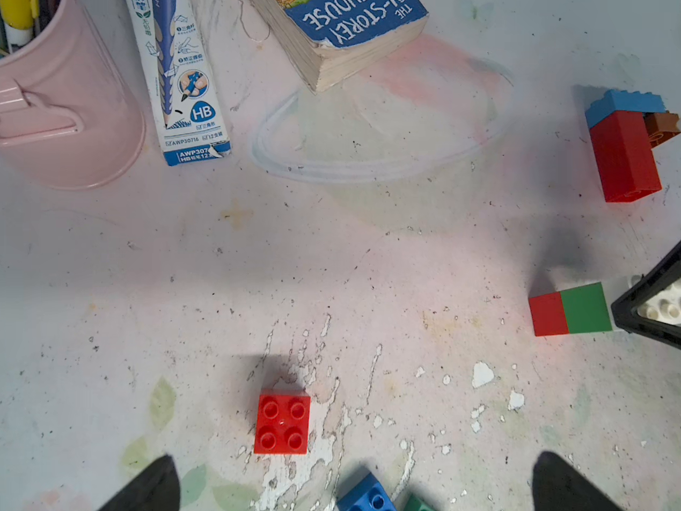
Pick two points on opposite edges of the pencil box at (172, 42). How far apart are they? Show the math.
Physical size ≈ 4.6 cm
Edges: (139, 51), (200, 36)
Size in pixels = √((200 − 139)² + (51 − 36)²) = 63 px
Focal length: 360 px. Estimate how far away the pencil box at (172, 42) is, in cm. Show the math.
Depth = focal length × physical size / size in pixels = 360 × 4.6 / 63 = 26.3 cm
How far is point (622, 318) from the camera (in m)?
0.224
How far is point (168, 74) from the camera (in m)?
0.275
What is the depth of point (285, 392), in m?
0.261
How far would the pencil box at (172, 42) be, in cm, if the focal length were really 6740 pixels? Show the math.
Depth = focal length × physical size / size in pixels = 6740 × 4.6 / 63 = 492.1 cm
